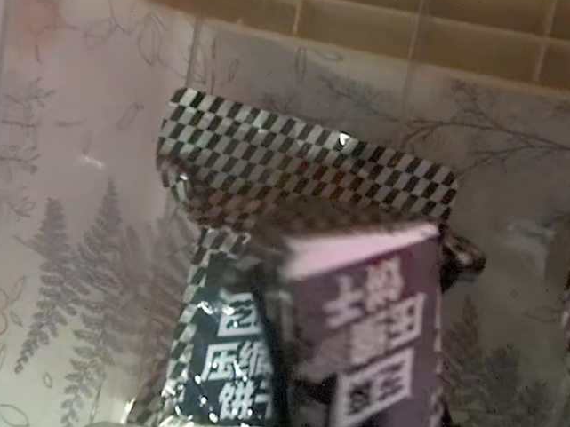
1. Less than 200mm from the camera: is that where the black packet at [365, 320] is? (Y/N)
Y
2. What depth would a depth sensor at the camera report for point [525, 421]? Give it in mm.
Around 153mm
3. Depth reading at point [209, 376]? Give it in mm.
Around 126mm
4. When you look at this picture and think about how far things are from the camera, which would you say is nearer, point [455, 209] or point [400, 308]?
Point [400, 308]
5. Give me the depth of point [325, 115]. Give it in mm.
Around 163mm
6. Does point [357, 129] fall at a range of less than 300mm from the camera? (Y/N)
Y
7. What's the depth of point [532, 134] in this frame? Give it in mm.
Around 150mm
